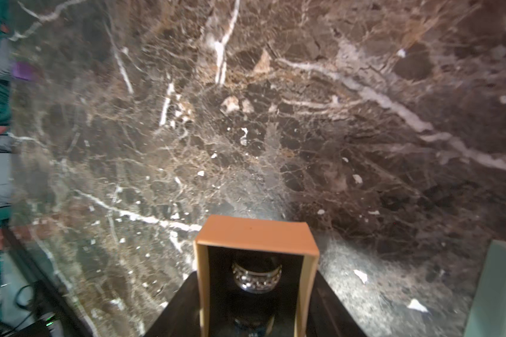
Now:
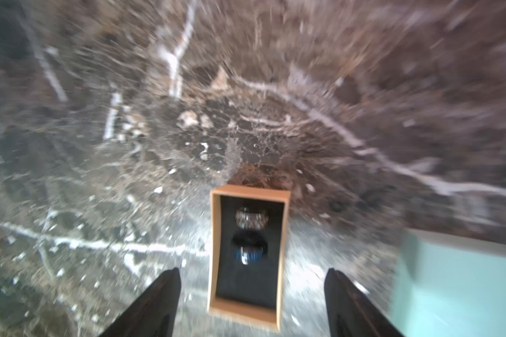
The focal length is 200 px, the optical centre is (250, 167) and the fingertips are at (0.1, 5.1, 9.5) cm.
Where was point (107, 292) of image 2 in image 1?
[156, 263]
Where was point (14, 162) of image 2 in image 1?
[96, 145]
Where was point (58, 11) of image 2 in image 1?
[131, 16]
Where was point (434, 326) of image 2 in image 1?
out of view
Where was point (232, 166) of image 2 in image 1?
[271, 152]
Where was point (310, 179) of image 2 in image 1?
[359, 168]
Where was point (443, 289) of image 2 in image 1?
out of view
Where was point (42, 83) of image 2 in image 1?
[118, 79]
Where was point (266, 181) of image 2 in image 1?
[306, 169]
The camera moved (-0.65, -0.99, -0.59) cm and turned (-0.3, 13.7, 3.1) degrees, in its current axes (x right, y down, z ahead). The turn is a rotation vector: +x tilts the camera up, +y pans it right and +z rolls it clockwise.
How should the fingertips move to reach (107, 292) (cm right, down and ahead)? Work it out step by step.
Same point in image 1: (156, 263)
Lens distortion: small, but non-square pixels can throw off triangulation
Estimated depth: about 18.4 cm
Right of the camera: about -13.2 cm
Down from the camera: about 10.8 cm
From the fingertips = (right, down, depth) - fingertips = (-13.2, 10.8, 18.4) - (0.1, 5.1, 9.5) = (-13.3, 5.7, 8.9) cm
Between the fingers? no
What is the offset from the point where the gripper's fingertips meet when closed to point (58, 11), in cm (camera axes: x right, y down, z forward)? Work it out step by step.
Same point in image 1: (131, 16)
Lens distortion: small
With the camera's turn undone = (131, 16) rotated by (0.3, -13.7, -3.1) degrees = (42, -8)
Disparity in y = -8 - 11 = -19 px
Pixels from centre = -8 - 167 = -175 px
Depth = (focal length * move down - pixels from centre * move ahead) / disparity = (200 * (-0.99) - (-175) * (-0.59)) / (-19) = (-198 - 103.25) / (-19) = -301.25 / (-19) = 15.9 cm
Right of the camera: about -15.3 cm
Down from the camera: about -11.6 cm
From the fingertips = (right, down, depth) - fingertips = (-15.3, -11.6, 15.9) - (0.1, 5.1, 9.5) = (-15.4, -16.7, 6.4) cm
Between the fingers? no
